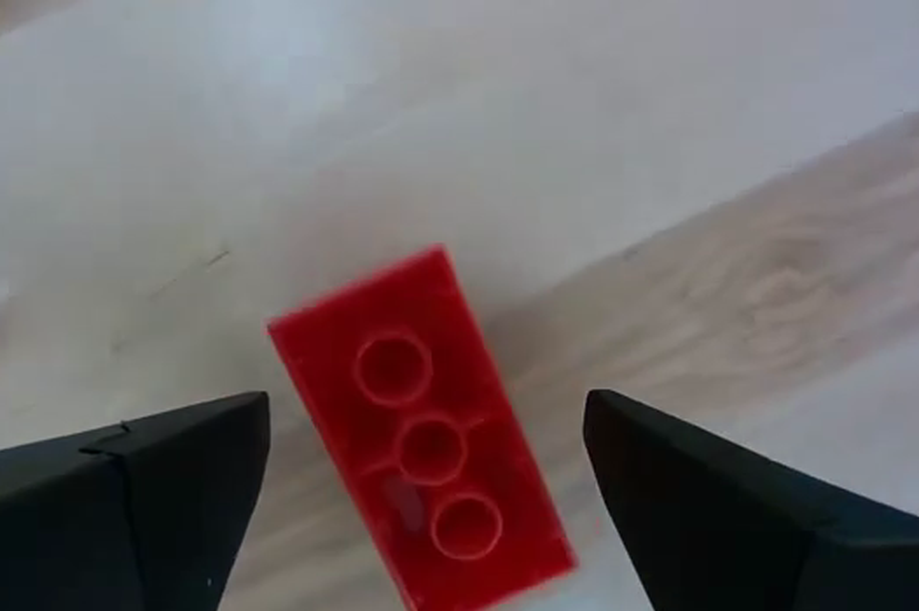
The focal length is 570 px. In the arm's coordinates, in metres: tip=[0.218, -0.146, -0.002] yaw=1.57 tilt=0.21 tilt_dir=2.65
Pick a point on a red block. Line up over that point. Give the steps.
Red block: pixel (421, 435)
Going straight down, the gripper lands at: (430, 418)
Error right in the picture ~ -0.003 m
Error up in the picture ~ 0.001 m
Picture right, in the arm's axes = (cos(yaw), sin(yaw)) = (cos(1.57), sin(1.57)) = (0.001, 1.000)
Picture up, in the arm's axes = (-sin(yaw), cos(yaw)) = (-1.000, 0.001)
Move = error right * picture right + error up * picture up = -0.003 * (0.001, 1.000) + 0.001 * (-1.000, 0.001) = (-0.001, -0.003) m
Target = tip + move = (0.218, -0.146) + (-0.001, -0.003) = (0.217, -0.149) m
Length of the move = sqrt((-0.001)**2 + (-0.003)**2) = 0.003 m
Lined up already (within 0.02 m)? 0.003 < 0.02, so yes
